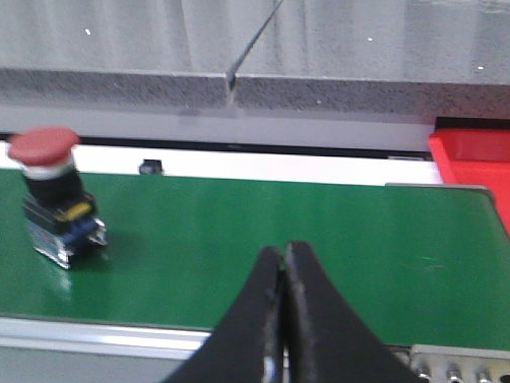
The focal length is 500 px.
The fingertips would come level with the red button at (38, 147) after a forward move of 154 mm.
I need to move sideways to line up with the red button at (38, 147), and the move is 134 mm to the left.
